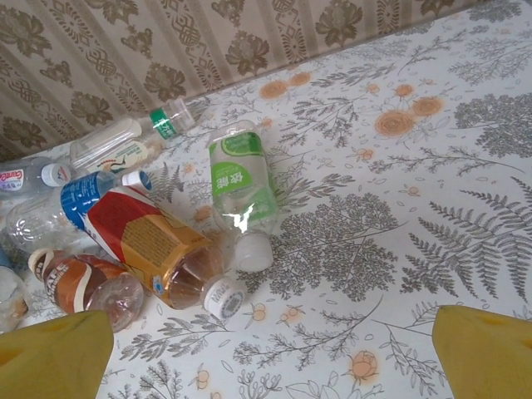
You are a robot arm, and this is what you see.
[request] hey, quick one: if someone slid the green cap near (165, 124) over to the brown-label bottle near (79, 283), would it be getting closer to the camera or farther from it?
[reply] closer
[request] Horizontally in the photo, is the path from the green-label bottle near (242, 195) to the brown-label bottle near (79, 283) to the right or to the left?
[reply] left
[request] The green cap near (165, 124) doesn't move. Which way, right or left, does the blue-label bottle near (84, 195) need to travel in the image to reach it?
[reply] right
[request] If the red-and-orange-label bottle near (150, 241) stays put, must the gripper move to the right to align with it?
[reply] no
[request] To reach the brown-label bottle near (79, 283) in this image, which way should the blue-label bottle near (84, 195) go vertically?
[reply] down
